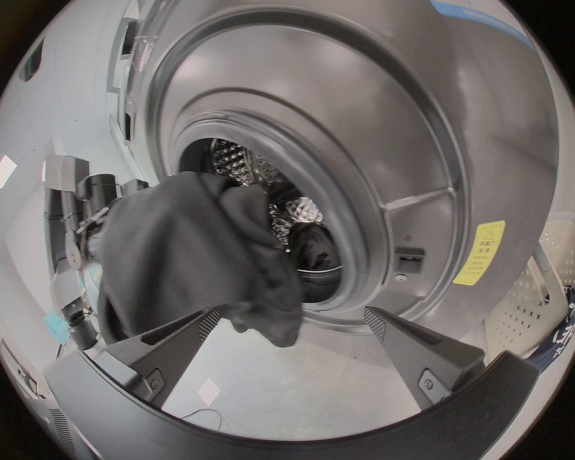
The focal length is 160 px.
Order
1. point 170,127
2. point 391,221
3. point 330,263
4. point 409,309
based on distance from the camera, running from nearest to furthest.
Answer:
point 391,221 → point 409,309 → point 170,127 → point 330,263

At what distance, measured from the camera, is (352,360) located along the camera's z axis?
362mm

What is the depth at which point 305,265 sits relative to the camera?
1.125 feet

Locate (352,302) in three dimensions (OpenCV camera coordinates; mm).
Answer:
(77, 87, 167)

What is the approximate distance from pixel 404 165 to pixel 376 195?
0.080 feet

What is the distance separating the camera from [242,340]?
1.789ft

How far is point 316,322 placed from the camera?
281 mm

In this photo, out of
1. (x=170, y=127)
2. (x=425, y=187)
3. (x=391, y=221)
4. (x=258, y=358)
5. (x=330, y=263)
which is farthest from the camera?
(x=258, y=358)

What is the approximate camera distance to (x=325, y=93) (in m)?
0.060

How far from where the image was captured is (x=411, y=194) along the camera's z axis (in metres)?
0.069

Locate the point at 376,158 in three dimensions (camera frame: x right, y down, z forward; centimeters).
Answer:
(4.6, -3.7, 7.0)

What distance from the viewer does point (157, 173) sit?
0.239 m

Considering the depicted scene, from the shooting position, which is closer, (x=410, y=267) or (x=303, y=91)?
(x=303, y=91)

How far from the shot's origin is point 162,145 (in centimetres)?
17.5

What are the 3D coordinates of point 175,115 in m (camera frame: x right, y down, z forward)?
(-0.122, -0.125, 0.122)

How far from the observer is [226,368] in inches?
17.82

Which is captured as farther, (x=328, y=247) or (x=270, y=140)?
(x=328, y=247)

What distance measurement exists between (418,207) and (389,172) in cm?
2.6

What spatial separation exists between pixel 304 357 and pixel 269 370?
0.132m

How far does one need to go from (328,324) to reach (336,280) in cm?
9.2

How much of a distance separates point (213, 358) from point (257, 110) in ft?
2.630

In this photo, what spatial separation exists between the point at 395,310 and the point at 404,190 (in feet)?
0.440

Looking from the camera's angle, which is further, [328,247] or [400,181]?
[328,247]
